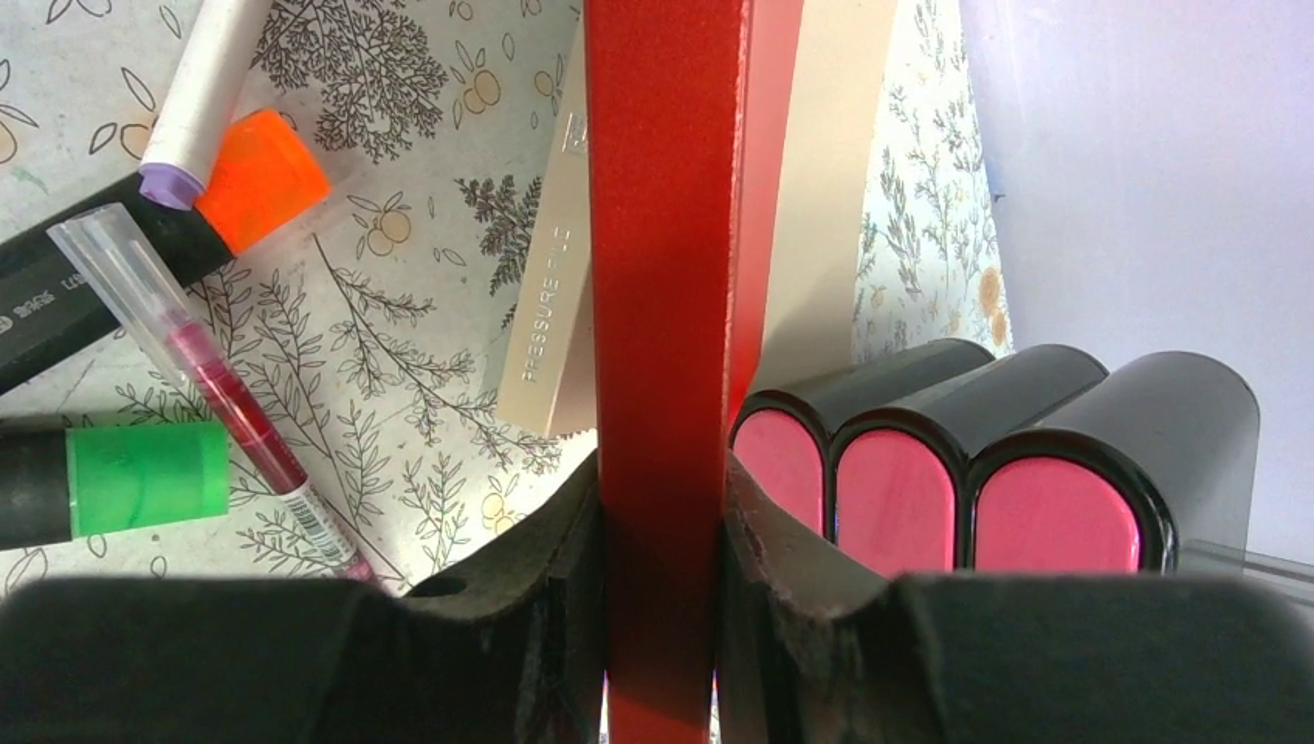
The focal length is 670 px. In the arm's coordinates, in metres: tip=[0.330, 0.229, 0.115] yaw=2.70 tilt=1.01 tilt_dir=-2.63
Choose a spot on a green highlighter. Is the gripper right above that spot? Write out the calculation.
Green highlighter: pixel (103, 479)
Where the gripper would land: (442, 405)
Error right in the picture ≈ -0.092 m
Error up in the picture ≈ -0.006 m
Picture right, in the arm's axes = (cos(yaw), sin(yaw)) = (cos(2.70), sin(2.70)) = (-0.904, 0.427)
Picture up, in the arm's axes = (-sin(yaw), cos(yaw)) = (-0.427, -0.904)
Move = error right · picture right + error up · picture up = -0.092 · (-0.904, 0.427) + (-0.006) · (-0.427, -0.904) = (0.086, -0.034) m
Goal = tip + move = (0.330, 0.229) + (0.086, -0.034) = (0.416, 0.195) m
Length of the move = √(0.086² + (-0.034)²) = 0.092 m
Lined up (within 0.02 m)? 0.092 ≥ 0.02, so no
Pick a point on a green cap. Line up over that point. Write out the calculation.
Green cap: pixel (147, 471)
Where the gripper would land: (442, 405)
Error right in the picture ≈ -0.084 m
Error up in the picture ≈ -0.005 m
Picture right, in the arm's axes = (cos(yaw), sin(yaw)) = (cos(2.70), sin(2.70)) = (-0.904, 0.427)
Picture up, in the arm's axes = (-sin(yaw), cos(yaw)) = (-0.427, -0.904)
Move = error right · picture right + error up · picture up = -0.084 · (-0.904, 0.427) + (-0.005) · (-0.427, -0.904) = (0.078, -0.031) m
Goal = tip + move = (0.330, 0.229) + (0.078, -0.031) = (0.408, 0.198) m
Length of the move = √(0.078² + (-0.031)²) = 0.084 m
Lined up to begin with (within 0.02 m)? 0.084 ≥ 0.02, so no
